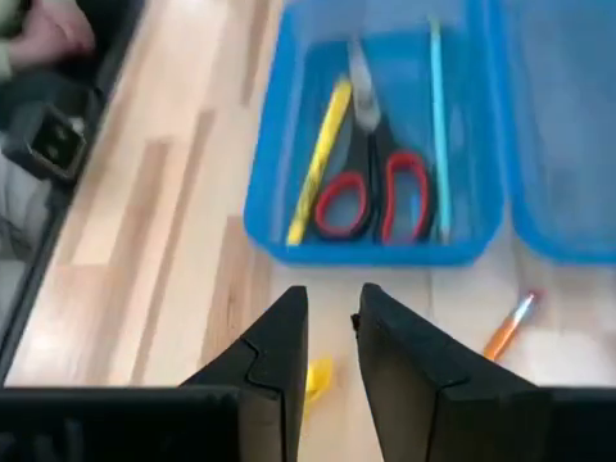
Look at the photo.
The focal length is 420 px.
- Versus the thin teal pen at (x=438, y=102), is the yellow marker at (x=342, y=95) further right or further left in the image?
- left
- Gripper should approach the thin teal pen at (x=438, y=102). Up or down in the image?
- up
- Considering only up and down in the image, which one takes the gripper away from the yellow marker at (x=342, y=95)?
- down
